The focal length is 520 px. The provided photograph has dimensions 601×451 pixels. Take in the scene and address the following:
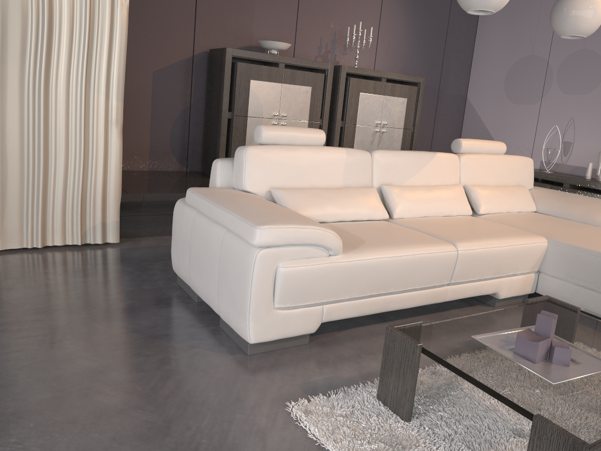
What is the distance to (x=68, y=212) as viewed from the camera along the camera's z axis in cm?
310

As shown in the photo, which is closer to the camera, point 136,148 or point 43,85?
point 43,85

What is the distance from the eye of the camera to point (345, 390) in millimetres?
1815

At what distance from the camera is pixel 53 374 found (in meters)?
1.76

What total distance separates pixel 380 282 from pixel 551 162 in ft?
13.0

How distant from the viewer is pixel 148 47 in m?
4.26

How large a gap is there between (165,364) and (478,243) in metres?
1.58

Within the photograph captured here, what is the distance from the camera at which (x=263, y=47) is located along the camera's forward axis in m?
4.57

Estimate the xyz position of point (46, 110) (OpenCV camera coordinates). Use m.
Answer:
(-1.43, -0.50, 2.93)

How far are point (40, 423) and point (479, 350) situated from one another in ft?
4.38

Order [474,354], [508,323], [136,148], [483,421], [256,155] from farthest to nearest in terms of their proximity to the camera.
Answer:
[136,148], [256,155], [508,323], [483,421], [474,354]

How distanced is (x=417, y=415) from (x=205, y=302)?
118cm

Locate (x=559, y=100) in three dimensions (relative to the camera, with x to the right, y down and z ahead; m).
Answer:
(2.65, -1.01, 5.32)

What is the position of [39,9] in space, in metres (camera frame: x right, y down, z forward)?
(-1.41, -1.03, 2.82)

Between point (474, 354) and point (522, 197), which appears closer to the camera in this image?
point (474, 354)

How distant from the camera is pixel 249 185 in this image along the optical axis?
2.58 meters

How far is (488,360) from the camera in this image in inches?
62.1

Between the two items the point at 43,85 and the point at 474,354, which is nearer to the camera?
the point at 474,354

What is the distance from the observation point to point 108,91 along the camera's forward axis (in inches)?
122

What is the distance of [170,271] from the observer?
2896mm

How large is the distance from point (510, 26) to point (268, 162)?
4402 mm

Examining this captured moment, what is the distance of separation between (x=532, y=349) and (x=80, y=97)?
8.69 ft

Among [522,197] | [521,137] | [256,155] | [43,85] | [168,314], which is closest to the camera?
[168,314]
